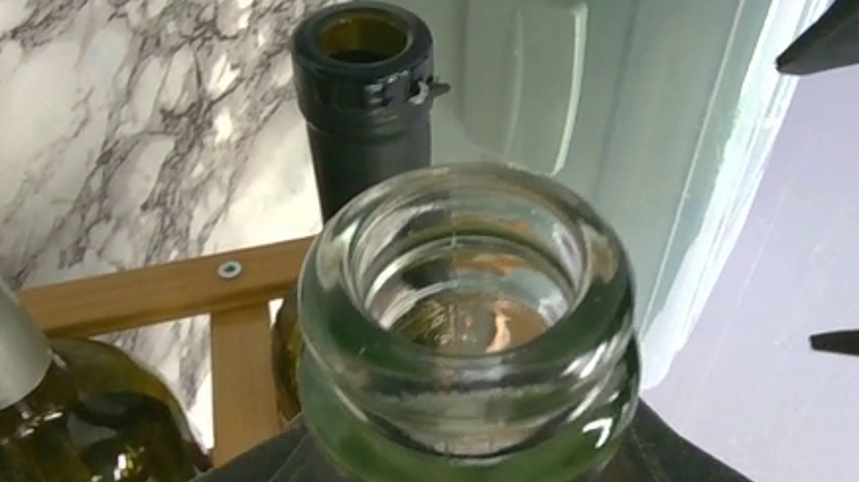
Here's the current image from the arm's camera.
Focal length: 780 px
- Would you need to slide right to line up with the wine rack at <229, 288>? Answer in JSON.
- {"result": false}
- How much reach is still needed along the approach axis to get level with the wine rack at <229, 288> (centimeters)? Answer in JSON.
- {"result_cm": 8.4}
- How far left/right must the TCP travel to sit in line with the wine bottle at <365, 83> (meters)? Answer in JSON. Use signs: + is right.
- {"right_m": -0.024}
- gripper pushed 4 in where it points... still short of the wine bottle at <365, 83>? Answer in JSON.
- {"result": false}
